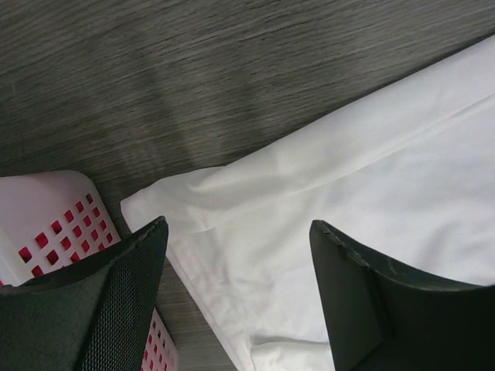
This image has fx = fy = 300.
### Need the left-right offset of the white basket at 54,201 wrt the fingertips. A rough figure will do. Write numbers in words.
Left: ten centimetres.

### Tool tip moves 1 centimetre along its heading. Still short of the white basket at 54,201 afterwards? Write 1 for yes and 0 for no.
1

